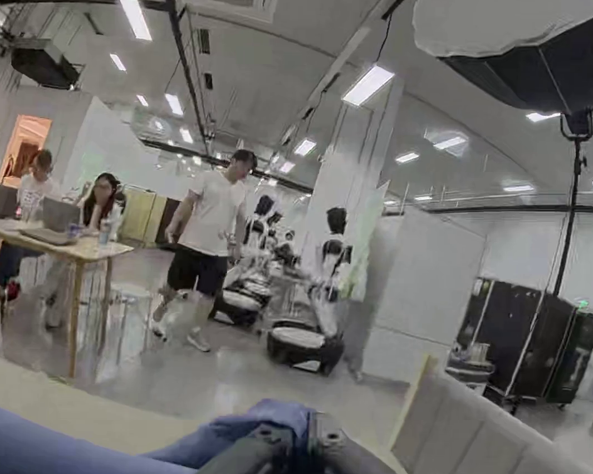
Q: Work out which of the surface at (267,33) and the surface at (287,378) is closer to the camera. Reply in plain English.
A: Closer: the surface at (287,378)
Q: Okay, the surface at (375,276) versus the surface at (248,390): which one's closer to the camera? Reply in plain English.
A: That's the surface at (248,390).
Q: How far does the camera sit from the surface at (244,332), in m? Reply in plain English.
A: It's roughly 3.4 metres from the lens.
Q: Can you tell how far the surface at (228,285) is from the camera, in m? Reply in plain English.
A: 3.7 metres.
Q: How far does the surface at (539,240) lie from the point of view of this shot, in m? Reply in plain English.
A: About 5.6 metres from the camera.
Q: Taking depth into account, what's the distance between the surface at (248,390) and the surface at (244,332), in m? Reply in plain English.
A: They're about 1.3 metres apart.
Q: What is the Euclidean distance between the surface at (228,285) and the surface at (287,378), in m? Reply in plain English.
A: Roughly 1.6 metres.
